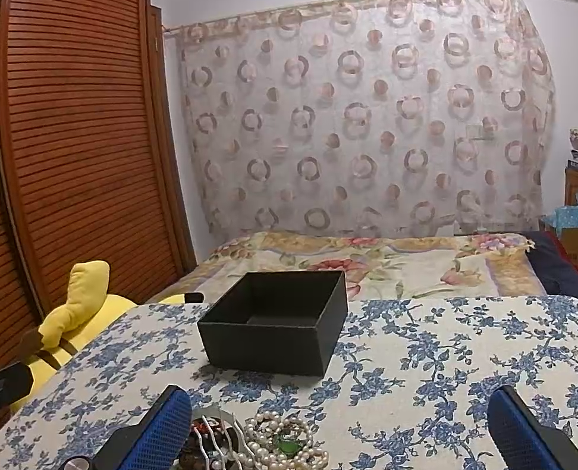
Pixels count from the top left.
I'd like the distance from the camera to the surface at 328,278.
0.427 metres
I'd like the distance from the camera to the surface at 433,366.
0.308 metres
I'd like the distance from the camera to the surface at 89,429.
0.294 metres
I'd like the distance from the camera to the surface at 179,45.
2.227 metres
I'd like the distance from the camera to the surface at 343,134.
2.133 metres
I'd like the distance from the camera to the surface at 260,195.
2.377 metres
